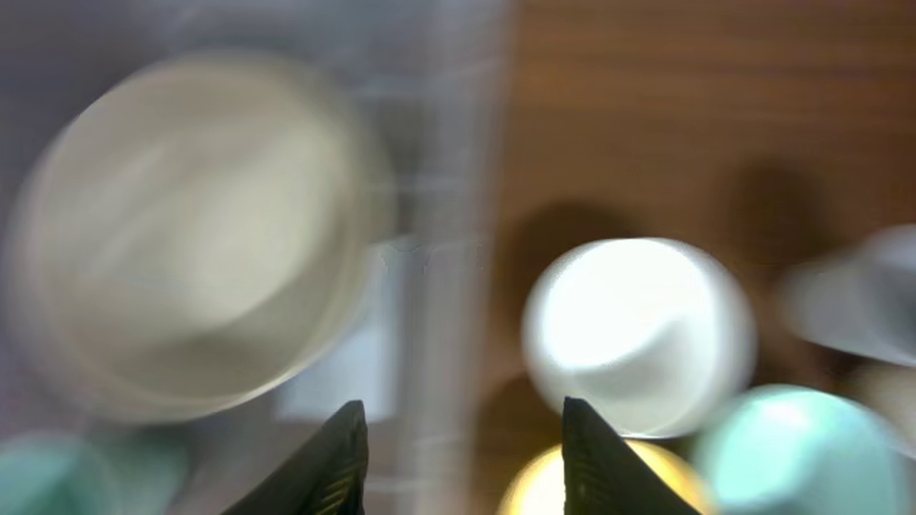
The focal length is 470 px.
the white bowl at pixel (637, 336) horizontal side vs hand: right
fingers to the white bowl forward along the gripper's pointing direction: 201 mm
